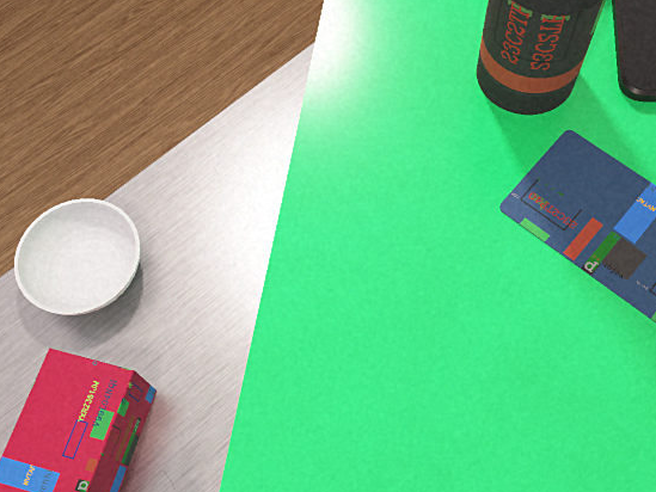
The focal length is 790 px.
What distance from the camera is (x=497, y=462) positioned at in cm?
30.3

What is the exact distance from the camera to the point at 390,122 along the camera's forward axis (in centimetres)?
36.8

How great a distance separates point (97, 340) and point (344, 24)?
39.1 cm

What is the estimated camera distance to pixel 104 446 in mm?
570

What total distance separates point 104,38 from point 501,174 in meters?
1.790

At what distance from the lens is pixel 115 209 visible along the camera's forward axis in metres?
0.679

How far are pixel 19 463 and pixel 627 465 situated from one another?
0.432 m

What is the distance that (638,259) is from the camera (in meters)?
0.332

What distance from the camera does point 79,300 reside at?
67.9 cm

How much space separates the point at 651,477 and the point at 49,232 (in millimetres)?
544

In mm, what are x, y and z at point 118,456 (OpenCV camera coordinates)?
(-156, 157, 601)

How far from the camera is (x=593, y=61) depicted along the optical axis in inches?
14.74

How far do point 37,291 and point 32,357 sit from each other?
0.054 meters

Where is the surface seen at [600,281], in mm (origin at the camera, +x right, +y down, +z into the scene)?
(114, 15, 329)

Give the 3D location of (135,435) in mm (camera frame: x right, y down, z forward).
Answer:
(-149, 147, 625)

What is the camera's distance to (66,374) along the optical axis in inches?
23.34

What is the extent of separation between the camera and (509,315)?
327 mm

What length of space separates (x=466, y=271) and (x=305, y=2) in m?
1.748
